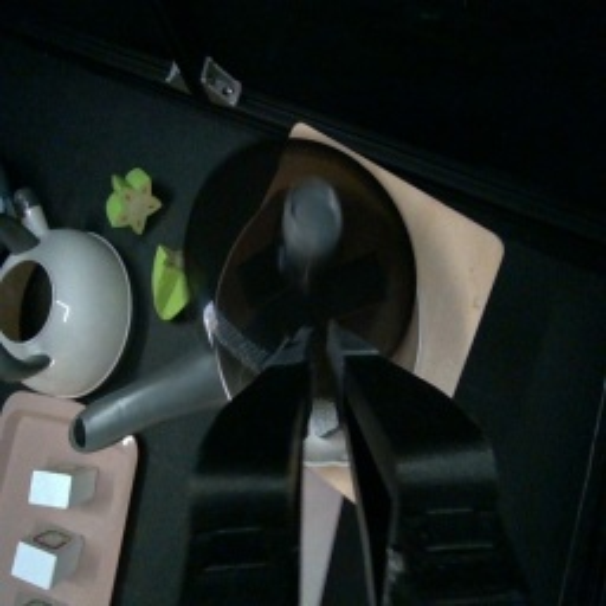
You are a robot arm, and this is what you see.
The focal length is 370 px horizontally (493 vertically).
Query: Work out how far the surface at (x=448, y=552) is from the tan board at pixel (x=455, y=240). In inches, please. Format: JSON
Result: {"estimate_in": 7.6}
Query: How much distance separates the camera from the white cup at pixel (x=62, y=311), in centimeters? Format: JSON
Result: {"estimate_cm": 31.3}
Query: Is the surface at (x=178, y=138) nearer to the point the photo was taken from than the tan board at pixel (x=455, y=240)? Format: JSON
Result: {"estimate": false}
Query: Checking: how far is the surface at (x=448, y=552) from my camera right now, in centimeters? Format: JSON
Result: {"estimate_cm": 6.7}
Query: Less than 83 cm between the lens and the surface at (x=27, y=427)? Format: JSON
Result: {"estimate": true}
